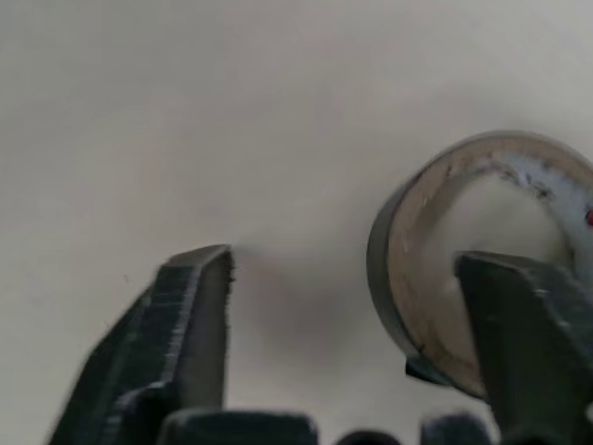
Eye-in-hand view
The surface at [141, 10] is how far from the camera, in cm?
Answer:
12.5
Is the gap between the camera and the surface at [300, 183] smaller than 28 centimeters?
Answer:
Yep
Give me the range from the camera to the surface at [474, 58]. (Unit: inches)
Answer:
5.2
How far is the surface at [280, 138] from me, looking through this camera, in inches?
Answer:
4.9
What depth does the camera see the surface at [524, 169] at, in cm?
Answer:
11.9
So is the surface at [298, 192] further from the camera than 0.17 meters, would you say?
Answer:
Nope
